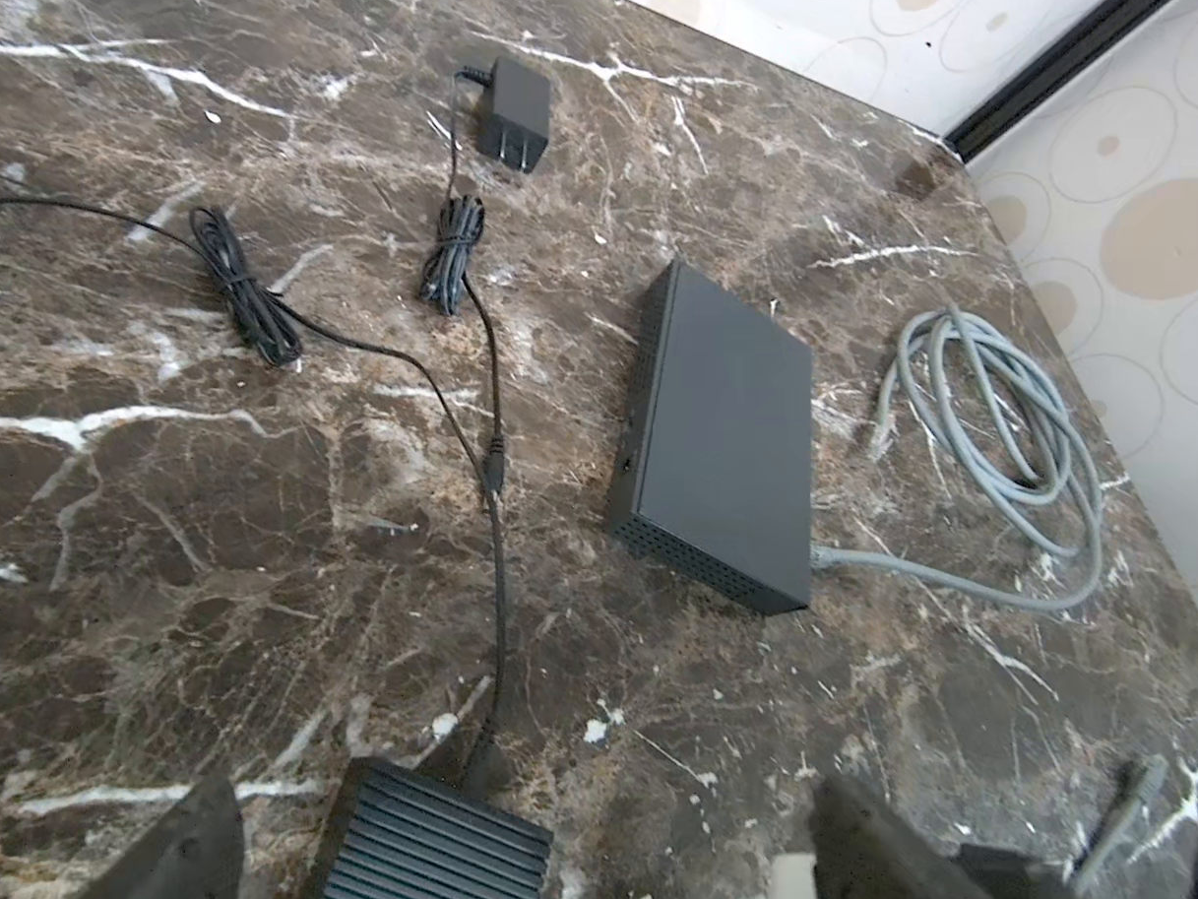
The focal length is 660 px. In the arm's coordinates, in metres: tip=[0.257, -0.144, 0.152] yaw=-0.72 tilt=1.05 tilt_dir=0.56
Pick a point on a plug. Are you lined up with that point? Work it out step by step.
Plug: at (518, 92)
Where the gripper would land if it went straight down: (306, 836)
Offset right in the image ≈ 0.055 m
Offset up in the image ≈ 0.337 m
Image right, in the arm's axes = (cos(yaw), sin(yaw)) = (cos(-0.72), sin(-0.72)) = (0.752, -0.659)
Image up, in the arm's axes = (-sin(yaw), cos(yaw)) = (0.659, 0.752)
Move = offset right × image right + offset up × image up = 0.055 × (0.752, -0.659) + 0.337 × (0.659, 0.752) = (0.263, 0.217) m
New position = tip + move = (0.257, -0.144) + (0.263, 0.217) = (0.520, 0.073) m
Distance to move = √(0.263² + 0.217²) = 0.341 m
Lined up (within 0.02 m)? 0.341 ≥ 0.02, so no
